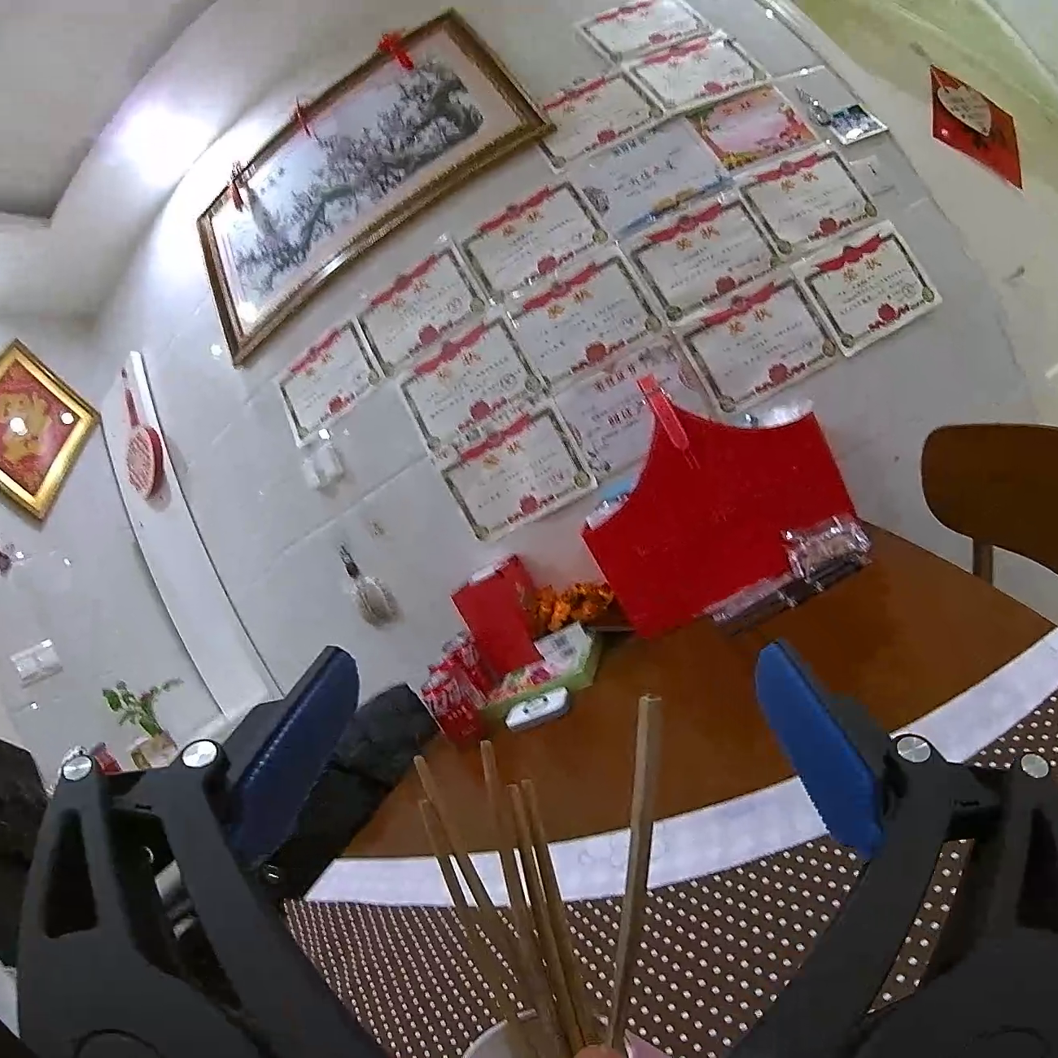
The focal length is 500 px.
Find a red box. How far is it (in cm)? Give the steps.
Location: (491, 604)
Opposite edges: (472, 635), (529, 605)
Size in pixels = √((529 - 472)² + (635 - 605)²) = 64 px
True size ≈ 12.0 cm
Distance from the camera = focal length × true size / size in pixels = 500 × 12.0 / 64 = 93.8 cm
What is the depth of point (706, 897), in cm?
25.5
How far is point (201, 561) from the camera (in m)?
1.21
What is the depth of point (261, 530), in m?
1.16
